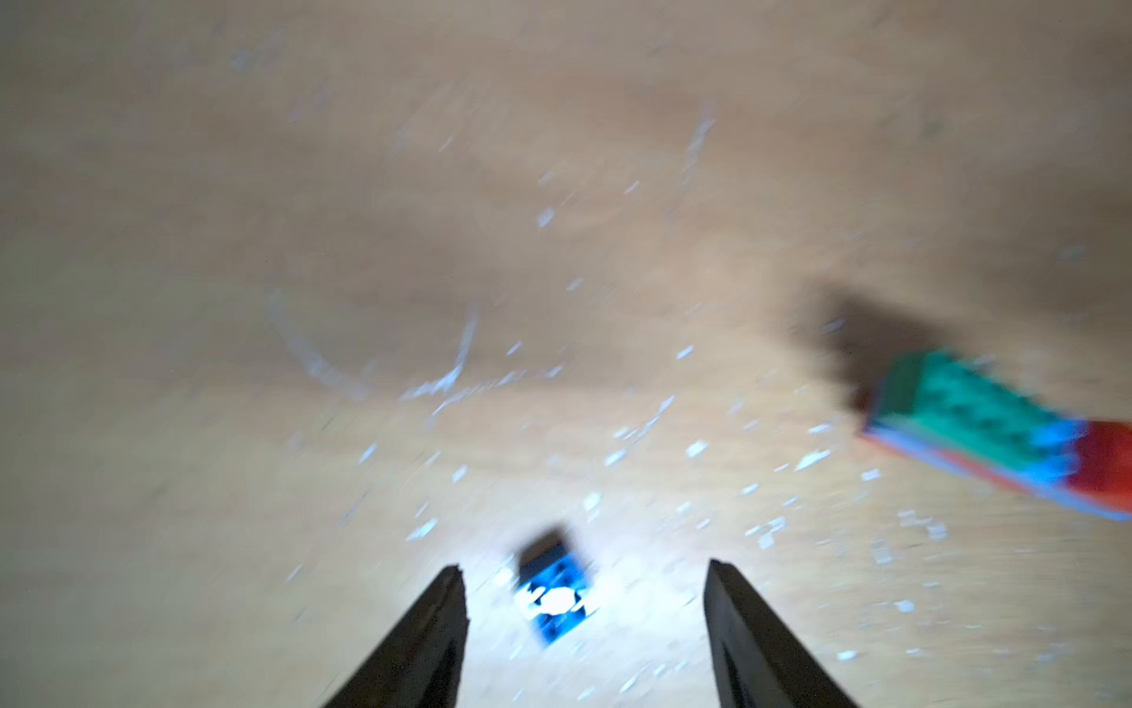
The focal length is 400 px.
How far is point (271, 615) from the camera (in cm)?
19.3
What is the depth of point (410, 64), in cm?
21.2
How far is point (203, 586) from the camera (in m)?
0.188
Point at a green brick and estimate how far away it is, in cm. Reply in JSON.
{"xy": [945, 404], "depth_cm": 18.2}
